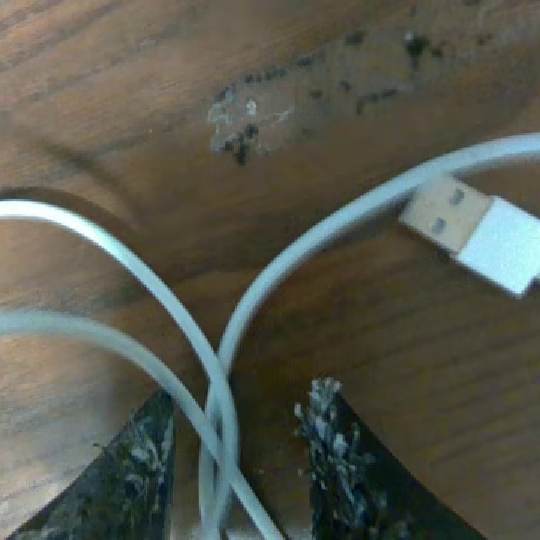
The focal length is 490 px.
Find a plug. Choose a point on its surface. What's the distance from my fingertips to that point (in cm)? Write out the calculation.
Where the fingertips would meet: pixel (231, 446), depth ≈ 9.5 cm
Plug: pixel (498, 240), depth ≈ 8.8 cm
Forward = object depth - fingertip depth = 8.8 - 9.5 = -0.7 cm
Right of the fingertips ≈ 4.9 cm
Down from the fingertips ≈ -4.0 cm
Total distance = √(forward² + right² + down²) = √((-0.7)² + 4.9² + (-4.0)²) = 6.4 cm
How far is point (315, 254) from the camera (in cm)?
9.8
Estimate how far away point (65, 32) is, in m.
0.11
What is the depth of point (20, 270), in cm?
10.6
